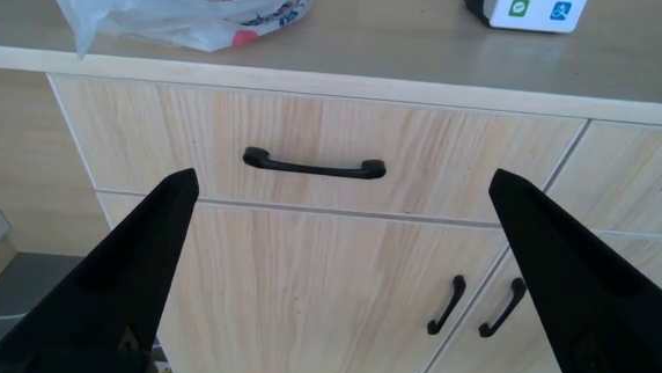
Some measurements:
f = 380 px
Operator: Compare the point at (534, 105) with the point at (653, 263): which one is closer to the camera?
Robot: The point at (534, 105) is in front.
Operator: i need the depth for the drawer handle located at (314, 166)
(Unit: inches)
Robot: It's 13.1 inches away.
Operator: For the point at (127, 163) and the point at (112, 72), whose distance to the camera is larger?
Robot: It's the point at (127, 163).
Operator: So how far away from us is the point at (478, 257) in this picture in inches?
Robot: It's about 16.6 inches away.
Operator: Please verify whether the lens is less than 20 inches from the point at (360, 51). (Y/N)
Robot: Y
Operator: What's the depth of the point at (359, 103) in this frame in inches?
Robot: Roughly 12.0 inches from the viewpoint.
